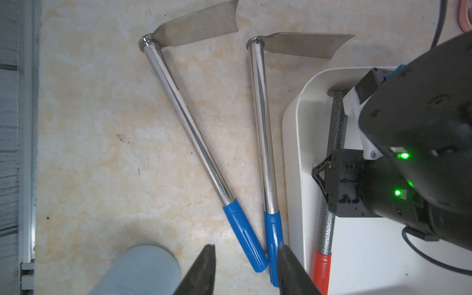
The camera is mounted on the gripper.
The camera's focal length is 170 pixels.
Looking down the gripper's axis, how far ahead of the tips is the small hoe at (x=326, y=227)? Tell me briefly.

It's 109 millimeters.

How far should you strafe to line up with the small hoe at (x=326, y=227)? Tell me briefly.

129 millimeters to the right.

